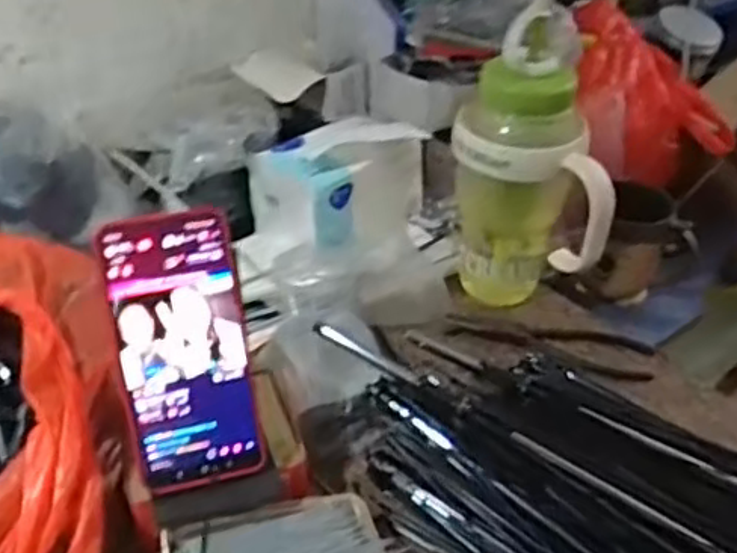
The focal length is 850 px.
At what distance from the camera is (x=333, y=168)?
0.769m

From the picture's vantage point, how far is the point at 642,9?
124.4cm

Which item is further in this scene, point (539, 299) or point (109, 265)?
point (539, 299)

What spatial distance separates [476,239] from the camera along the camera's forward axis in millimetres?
774

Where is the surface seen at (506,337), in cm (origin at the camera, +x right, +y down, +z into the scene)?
(11.9, 5.3, 73.1)

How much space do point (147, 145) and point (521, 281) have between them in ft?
1.237

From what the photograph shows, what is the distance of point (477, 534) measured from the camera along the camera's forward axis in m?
0.548

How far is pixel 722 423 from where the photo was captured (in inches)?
27.06

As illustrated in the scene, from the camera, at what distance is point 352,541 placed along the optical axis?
51.8 centimetres

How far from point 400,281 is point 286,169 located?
5.72 inches

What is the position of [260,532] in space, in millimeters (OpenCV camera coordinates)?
(-66, 157, 512)

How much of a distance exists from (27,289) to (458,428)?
0.298 metres

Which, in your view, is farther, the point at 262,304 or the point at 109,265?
the point at 262,304

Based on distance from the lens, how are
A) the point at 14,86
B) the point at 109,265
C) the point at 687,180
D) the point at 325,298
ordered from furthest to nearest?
1. the point at 687,180
2. the point at 14,86
3. the point at 325,298
4. the point at 109,265

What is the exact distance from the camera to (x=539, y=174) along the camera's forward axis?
0.680 meters

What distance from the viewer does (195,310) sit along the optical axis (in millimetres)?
508

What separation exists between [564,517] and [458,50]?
0.494 metres

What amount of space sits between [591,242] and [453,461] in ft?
0.738

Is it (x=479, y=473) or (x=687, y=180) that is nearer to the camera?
(x=479, y=473)

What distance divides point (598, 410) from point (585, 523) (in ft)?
0.307

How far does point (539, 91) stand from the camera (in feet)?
2.202

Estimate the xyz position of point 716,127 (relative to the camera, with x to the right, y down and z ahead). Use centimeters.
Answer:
(35.7, -15.1, 89.3)

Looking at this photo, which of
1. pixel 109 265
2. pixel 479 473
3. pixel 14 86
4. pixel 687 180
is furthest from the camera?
pixel 687 180
